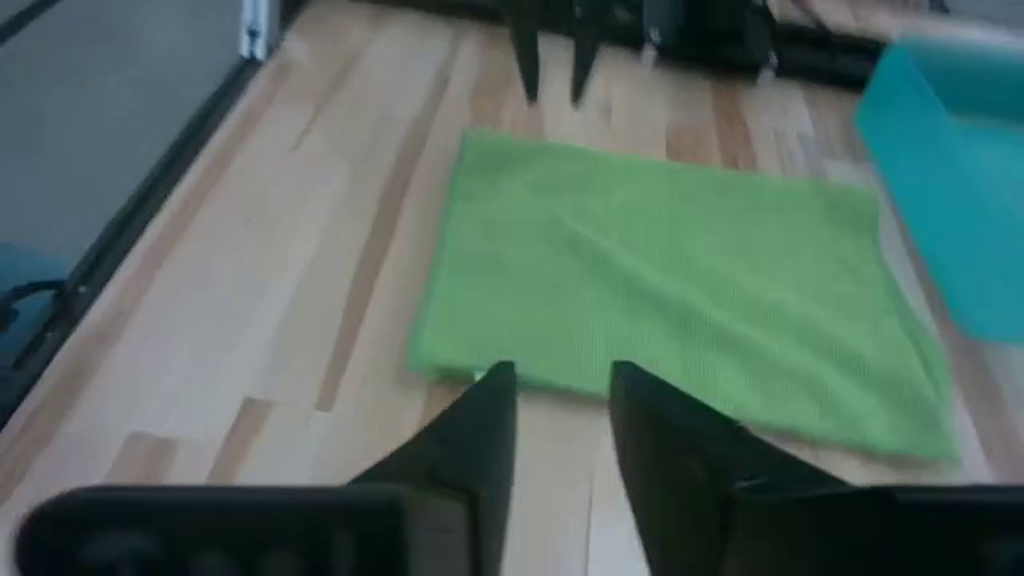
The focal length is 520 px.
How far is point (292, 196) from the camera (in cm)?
33.3
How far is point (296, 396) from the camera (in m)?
0.259
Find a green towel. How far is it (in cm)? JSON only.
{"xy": [698, 271], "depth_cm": 33.1}
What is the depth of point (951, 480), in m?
0.272
